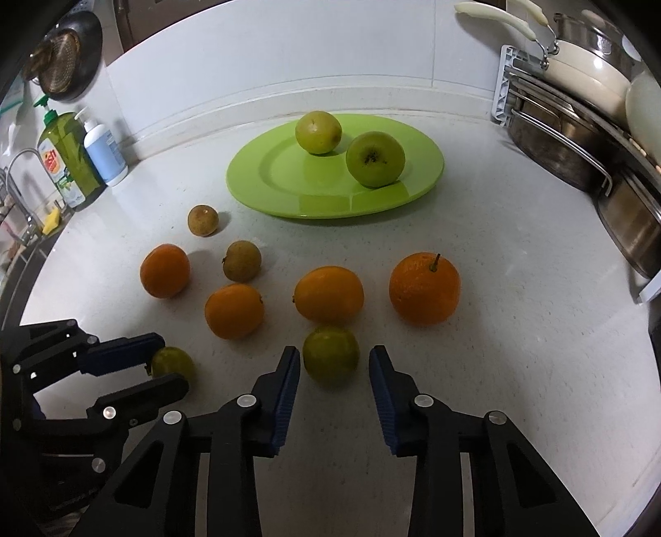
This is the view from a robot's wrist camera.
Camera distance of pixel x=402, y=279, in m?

The z-distance from the camera to pixel x=402, y=279 is 0.130 m.

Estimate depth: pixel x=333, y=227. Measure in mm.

From the lens, pixel x=333, y=227 is about 194 mm away.

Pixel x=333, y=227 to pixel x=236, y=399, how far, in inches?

From pixel x=333, y=227 to pixel x=236, y=399 it is 5.8 in.

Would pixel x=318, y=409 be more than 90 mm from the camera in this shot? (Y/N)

Y.

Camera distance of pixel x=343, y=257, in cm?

Pixel x=343, y=257 has a depth from the camera of 17.7 cm.

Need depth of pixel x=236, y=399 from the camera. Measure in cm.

In camera coordinates, pixel x=236, y=399 has a depth of 7.7 cm.

